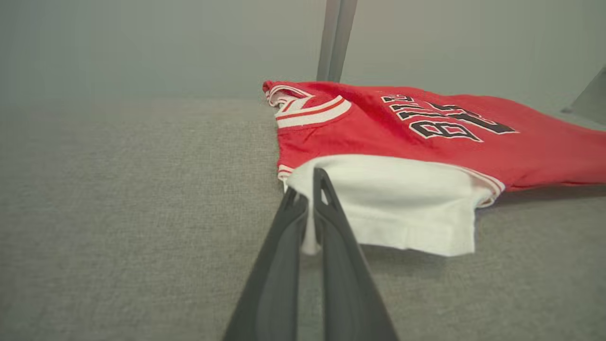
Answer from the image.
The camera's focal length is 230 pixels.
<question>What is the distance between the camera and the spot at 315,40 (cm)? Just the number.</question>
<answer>54.8</answer>
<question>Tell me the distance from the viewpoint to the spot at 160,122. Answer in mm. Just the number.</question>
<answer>226</answer>
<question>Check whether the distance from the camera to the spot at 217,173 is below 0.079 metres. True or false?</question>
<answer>false</answer>
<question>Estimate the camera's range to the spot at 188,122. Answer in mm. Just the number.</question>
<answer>229</answer>
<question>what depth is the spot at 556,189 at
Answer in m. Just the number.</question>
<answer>0.215</answer>
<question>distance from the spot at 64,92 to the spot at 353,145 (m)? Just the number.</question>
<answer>0.724</answer>
